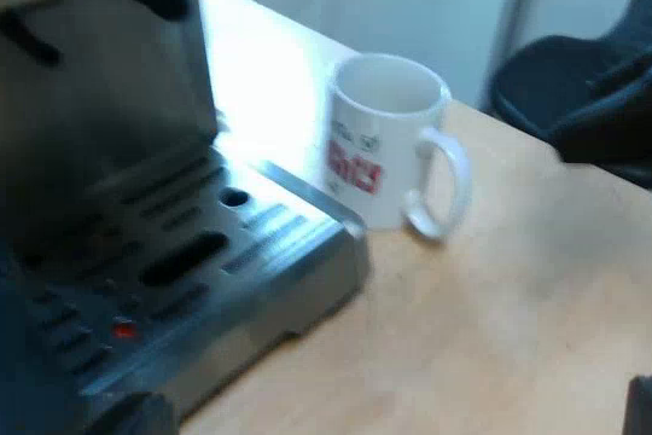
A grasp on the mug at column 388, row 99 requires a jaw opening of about 9cm.
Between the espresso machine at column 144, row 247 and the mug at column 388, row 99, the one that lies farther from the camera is the mug.
